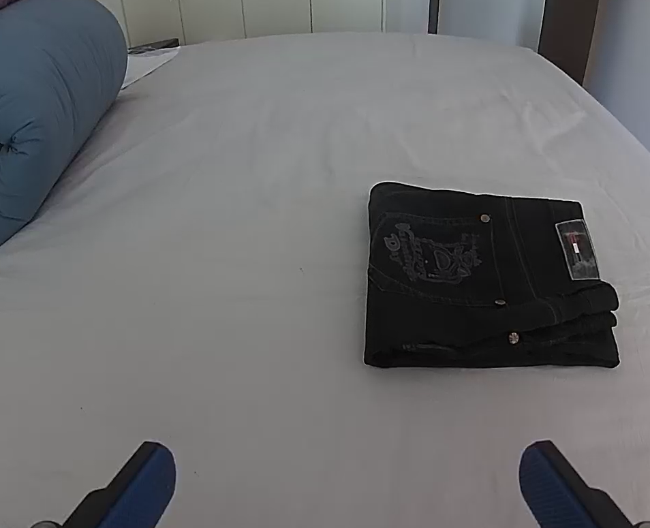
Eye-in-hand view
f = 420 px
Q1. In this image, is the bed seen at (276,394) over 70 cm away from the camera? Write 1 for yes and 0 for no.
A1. 0

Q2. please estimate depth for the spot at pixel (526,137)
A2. ~73.1 cm

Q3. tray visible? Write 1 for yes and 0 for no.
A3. 0

